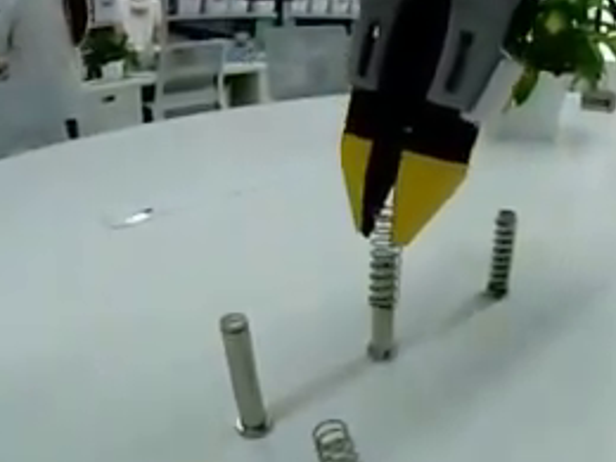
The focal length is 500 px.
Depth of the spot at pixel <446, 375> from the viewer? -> 24.5 centimetres.
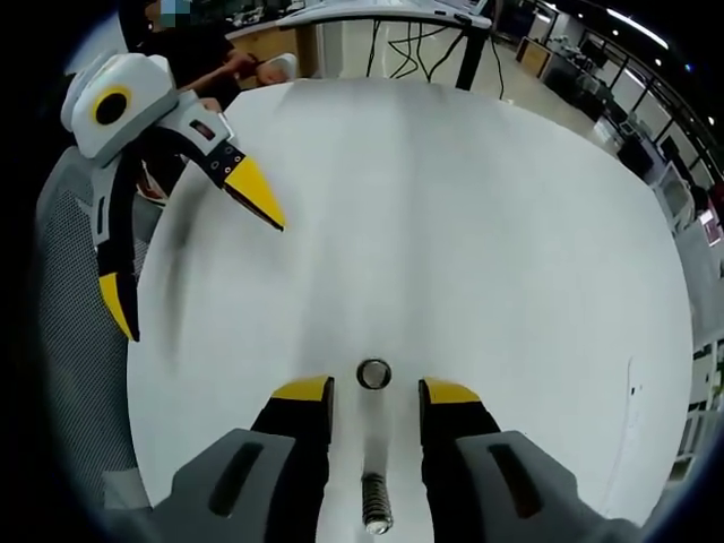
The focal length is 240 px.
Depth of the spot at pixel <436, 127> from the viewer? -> 24.5 centimetres.
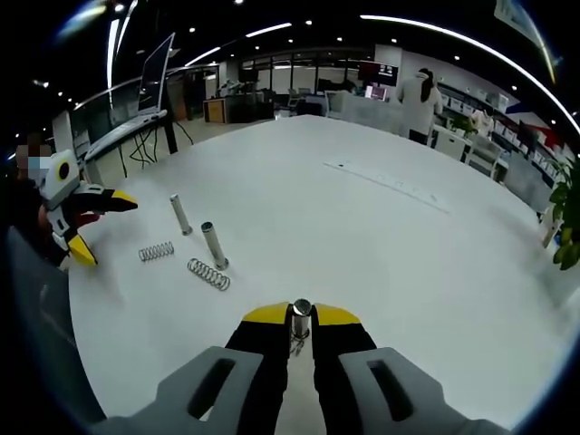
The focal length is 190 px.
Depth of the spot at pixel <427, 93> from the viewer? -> 139.3 centimetres.
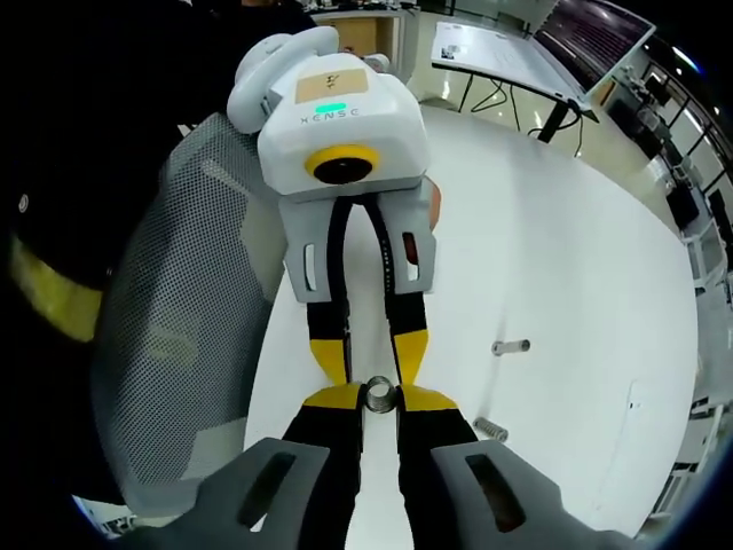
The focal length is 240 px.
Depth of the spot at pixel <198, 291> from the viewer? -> 19.4 centimetres.
